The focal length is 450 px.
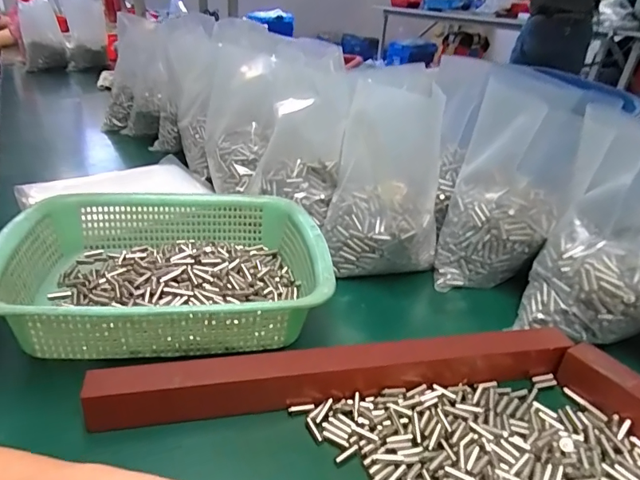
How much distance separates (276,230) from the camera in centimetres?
54.4

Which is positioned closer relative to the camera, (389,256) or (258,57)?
(389,256)

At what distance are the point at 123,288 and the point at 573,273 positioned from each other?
1.407ft

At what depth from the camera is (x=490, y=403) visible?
38.2 cm

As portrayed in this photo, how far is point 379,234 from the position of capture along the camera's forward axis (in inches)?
19.41

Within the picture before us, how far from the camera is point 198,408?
338 mm

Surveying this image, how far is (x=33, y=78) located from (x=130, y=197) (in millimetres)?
1221

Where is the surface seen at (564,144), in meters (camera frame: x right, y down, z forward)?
(0.263, -0.103, 0.514)

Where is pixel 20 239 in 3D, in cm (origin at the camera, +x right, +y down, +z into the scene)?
(-28.0, 0.0, 40.2)

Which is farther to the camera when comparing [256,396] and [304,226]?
[304,226]

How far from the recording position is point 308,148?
552 mm

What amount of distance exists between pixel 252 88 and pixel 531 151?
38.1 centimetres

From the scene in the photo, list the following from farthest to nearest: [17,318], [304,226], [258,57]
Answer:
[258,57] > [304,226] > [17,318]

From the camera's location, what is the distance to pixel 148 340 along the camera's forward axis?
0.364 metres

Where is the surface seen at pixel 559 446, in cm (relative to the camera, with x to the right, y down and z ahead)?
(17.1, 14.8, 34.1)

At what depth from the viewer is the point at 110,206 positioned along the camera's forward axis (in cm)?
49.3

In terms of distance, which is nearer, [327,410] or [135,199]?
[327,410]

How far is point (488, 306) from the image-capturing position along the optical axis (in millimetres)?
531

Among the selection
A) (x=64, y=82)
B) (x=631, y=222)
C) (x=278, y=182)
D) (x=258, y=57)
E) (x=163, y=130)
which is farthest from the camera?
(x=64, y=82)

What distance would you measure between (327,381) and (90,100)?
1.179 metres

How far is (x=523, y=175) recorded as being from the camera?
0.538m

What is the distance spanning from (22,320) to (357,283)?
338 millimetres

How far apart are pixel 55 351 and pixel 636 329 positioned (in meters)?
0.506
